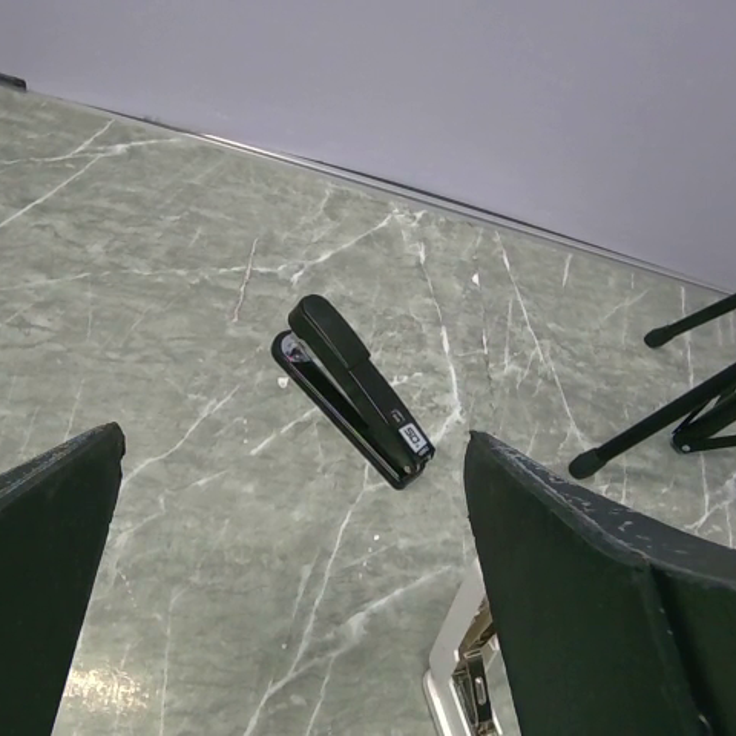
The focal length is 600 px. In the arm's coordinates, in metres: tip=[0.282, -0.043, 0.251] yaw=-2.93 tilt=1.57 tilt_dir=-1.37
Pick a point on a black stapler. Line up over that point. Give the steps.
Black stapler: at (322, 353)
Spot straight below the gripper: (179, 667)
Gap right in the picture: about 0.067 m
Gap up in the picture: about 0.204 m
Picture right, in the arm's axes = (cos(yaw), sin(yaw)) = (cos(-2.93), sin(-2.93)) = (-0.978, -0.210)
Picture up, in the arm's axes = (-sin(yaw), cos(yaw)) = (0.210, -0.978)
Move = gap right * picture right + gap up * picture up = 0.067 * (-0.978, -0.210) + 0.204 * (0.210, -0.978) = (-0.023, -0.214) m
New position = tip + move = (0.282, -0.043) + (-0.023, -0.214) = (0.259, -0.257) m
Length of the move = sqrt((-0.023)^2 + (-0.214)^2) = 0.215 m
Lined up before the move (within 0.02 m)? 0.215 >= 0.02, so no
